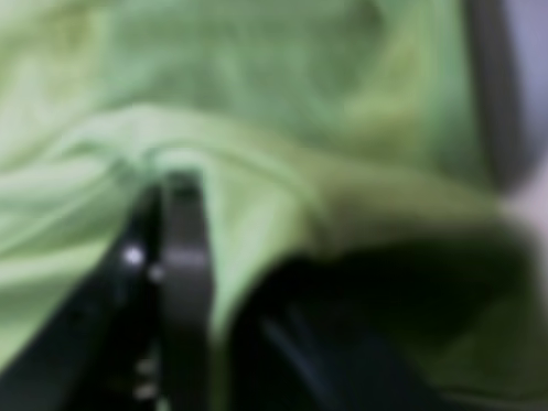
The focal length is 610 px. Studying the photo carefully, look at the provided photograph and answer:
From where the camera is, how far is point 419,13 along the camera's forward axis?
17.2cm

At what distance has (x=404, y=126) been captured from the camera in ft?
0.538

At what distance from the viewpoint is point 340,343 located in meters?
0.076

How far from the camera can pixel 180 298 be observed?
3.41 inches

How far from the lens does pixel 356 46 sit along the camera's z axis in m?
0.174

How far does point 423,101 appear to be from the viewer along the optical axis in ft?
0.543

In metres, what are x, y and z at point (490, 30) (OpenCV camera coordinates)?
(0.057, -0.046, 0.174)

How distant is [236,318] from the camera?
0.088 metres

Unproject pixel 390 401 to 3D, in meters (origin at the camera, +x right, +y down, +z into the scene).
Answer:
(0.013, 0.022, 0.067)

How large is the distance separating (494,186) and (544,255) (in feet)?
0.069

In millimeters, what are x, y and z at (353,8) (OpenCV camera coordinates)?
(21, -54, 176)

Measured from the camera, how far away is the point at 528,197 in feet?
0.534

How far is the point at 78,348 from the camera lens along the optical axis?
73 millimetres
